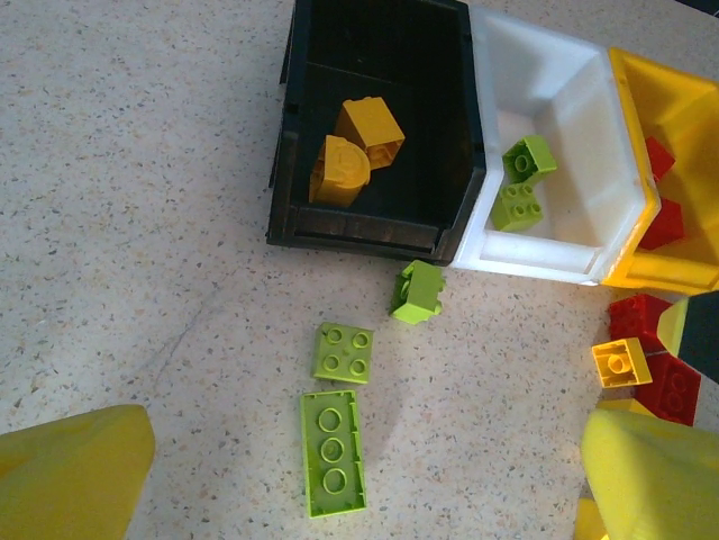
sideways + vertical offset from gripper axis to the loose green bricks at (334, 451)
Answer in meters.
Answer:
left by 0.017; down by 0.130
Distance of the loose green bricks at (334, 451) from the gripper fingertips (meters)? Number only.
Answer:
0.167
